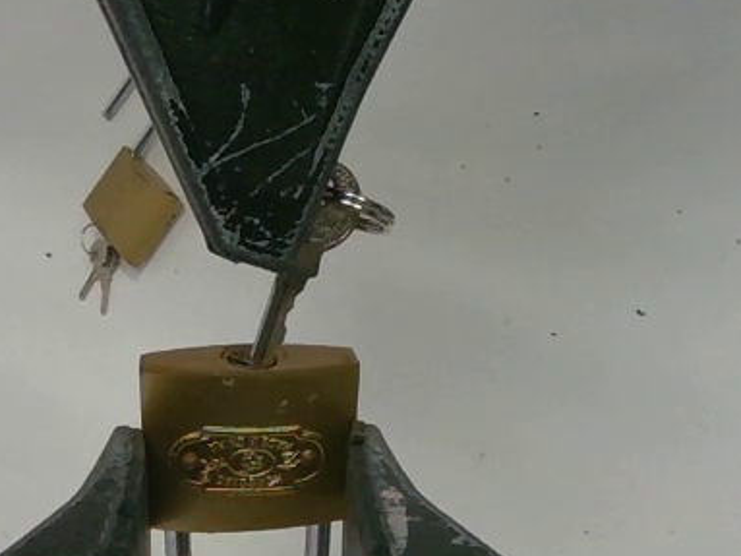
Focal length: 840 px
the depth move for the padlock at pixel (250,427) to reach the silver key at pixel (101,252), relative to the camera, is farther
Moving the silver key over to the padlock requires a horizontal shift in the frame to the right.
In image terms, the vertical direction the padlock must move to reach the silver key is up.
